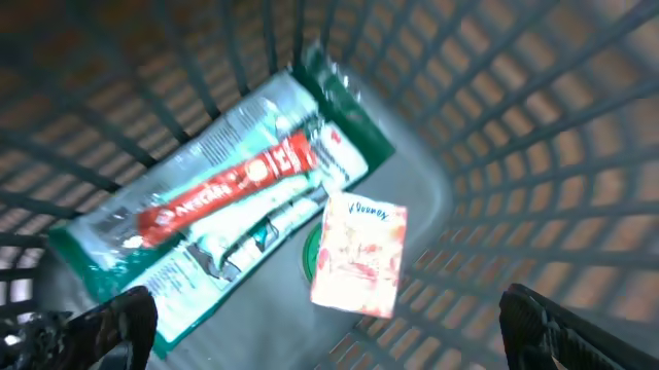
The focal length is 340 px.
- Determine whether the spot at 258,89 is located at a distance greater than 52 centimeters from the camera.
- No.
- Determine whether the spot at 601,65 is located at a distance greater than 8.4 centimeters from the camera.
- Yes.
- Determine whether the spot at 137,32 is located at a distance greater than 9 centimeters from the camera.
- Yes.
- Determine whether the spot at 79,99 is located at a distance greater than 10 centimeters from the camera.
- Yes.
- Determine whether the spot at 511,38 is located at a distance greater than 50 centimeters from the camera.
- No.
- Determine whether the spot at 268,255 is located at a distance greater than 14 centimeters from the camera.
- Yes.
